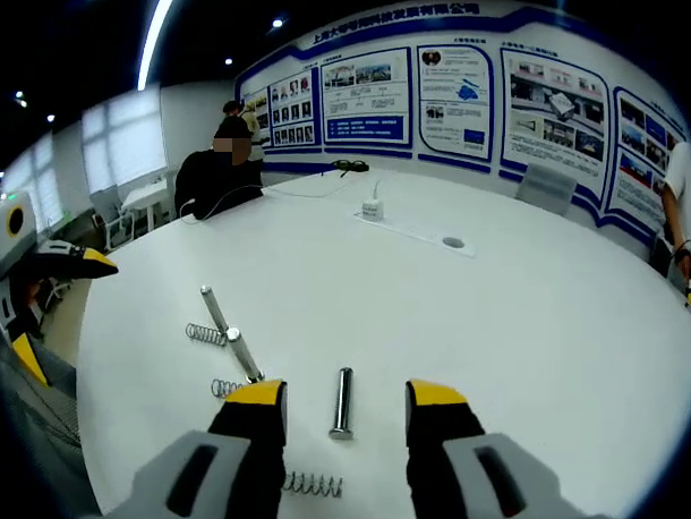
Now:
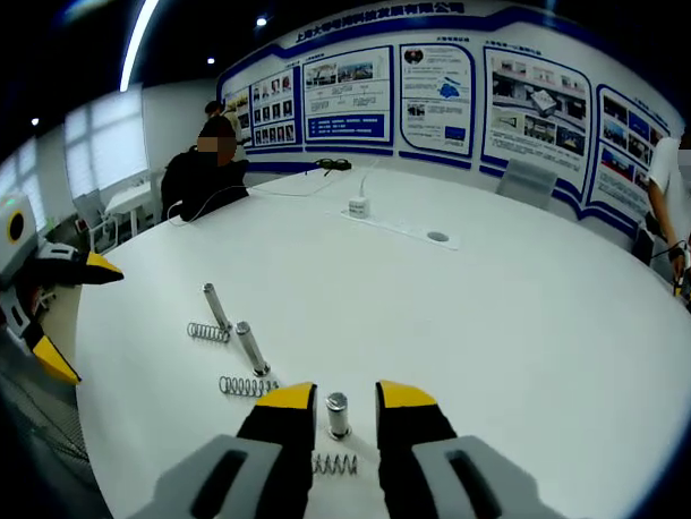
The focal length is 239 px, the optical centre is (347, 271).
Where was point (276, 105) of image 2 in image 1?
[295, 106]
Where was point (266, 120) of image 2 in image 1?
[285, 121]
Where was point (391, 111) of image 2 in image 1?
[410, 113]
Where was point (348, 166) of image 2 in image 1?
[365, 167]
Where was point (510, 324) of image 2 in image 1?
[524, 339]
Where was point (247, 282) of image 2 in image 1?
[251, 284]
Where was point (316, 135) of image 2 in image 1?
[335, 136]
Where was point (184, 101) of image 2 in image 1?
[203, 100]
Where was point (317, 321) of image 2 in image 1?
[318, 328]
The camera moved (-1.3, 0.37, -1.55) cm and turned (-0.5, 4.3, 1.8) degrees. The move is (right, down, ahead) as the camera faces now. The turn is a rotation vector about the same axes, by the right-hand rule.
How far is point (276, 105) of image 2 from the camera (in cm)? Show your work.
In image 1: (295, 106)
Lens distortion: too large to triangulate
Estimated depth: about 256.3 cm
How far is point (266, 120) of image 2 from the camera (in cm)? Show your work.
In image 1: (285, 121)
Lens distortion: too large to triangulate
Estimated depth: about 280.1 cm
